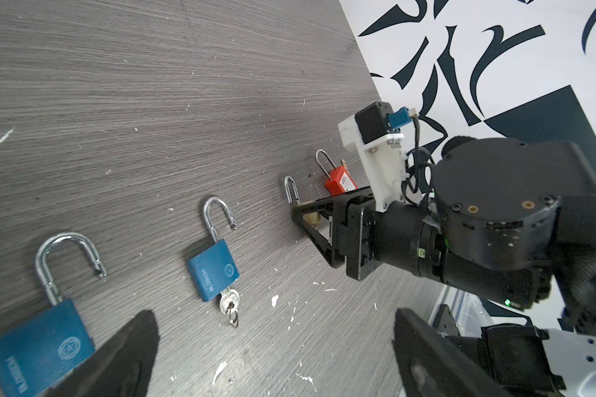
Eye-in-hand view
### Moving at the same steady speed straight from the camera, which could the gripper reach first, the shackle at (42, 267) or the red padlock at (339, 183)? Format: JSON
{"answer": "the shackle"}

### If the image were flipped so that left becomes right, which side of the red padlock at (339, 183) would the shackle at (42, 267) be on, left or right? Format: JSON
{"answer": "right"}

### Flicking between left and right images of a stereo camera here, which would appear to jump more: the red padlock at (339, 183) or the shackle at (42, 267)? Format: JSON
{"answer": "the shackle"}

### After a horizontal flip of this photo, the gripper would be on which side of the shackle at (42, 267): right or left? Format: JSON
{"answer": "left"}

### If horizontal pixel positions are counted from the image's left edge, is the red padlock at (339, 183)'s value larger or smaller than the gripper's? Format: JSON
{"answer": "larger"}

